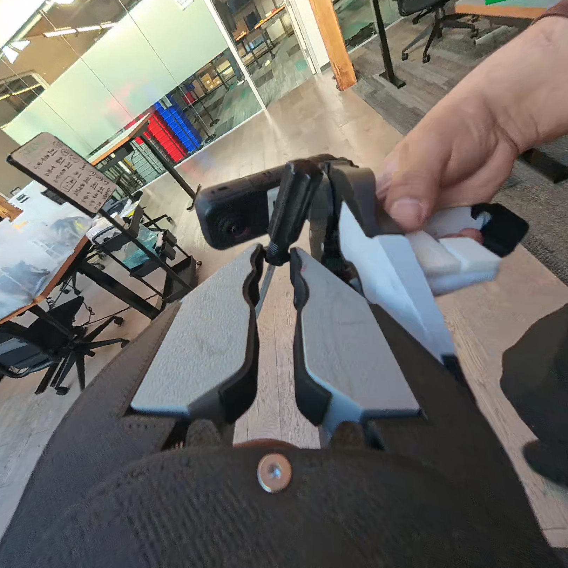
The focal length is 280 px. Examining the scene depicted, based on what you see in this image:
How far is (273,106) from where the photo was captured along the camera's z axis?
4.240m

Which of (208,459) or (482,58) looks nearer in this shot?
(208,459)

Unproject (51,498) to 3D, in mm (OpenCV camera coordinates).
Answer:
(-41, 38, 50)

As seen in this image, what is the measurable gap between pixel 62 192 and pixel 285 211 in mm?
1358

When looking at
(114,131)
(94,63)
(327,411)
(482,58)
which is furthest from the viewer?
(114,131)

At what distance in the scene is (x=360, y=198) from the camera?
12.3 centimetres

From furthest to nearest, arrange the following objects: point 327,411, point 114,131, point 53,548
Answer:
point 114,131
point 327,411
point 53,548

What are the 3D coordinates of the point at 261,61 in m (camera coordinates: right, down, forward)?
(-0.373, -3.622, 4.447)

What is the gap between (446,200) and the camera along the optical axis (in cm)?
17.3

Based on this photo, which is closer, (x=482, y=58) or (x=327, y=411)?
(x=327, y=411)

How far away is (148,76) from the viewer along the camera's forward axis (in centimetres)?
398.4

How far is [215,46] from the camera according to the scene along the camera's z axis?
3808 mm

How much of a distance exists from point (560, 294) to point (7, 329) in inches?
101.60

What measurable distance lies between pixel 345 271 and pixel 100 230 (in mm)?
1867

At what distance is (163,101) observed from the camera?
4.370m

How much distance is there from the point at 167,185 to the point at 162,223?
1297 millimetres

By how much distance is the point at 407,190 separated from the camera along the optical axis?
13.6 centimetres

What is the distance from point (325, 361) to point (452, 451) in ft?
0.102

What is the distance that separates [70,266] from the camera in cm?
162.8

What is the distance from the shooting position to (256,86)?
4392mm

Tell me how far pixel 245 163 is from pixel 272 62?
2.796 metres

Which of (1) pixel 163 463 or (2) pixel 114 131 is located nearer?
(1) pixel 163 463

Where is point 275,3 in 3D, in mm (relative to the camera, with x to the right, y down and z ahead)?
(-126, -3919, 3801)
